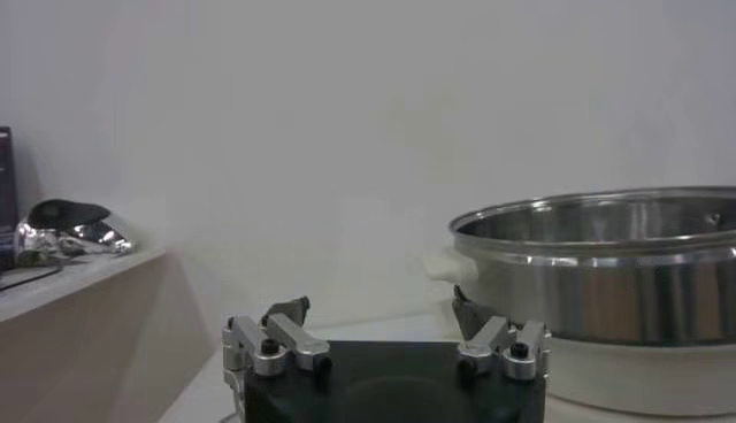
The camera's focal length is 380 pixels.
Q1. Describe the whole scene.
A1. A black gripper with two silver-coloured fingers points toward a plain pale wall. A large, round, shiny metal pot with a pale lower part stands on the right. On the left, a pale shelf holds a shiny silver object with a dark top, next to something dark at the edge of the view.

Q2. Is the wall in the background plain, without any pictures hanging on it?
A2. Yes, the visible wall is plain.

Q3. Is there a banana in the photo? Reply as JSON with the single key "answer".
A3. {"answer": "no"}

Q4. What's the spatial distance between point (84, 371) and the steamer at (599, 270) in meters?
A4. roughly 0.944m

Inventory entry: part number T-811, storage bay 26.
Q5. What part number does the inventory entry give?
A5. T-811

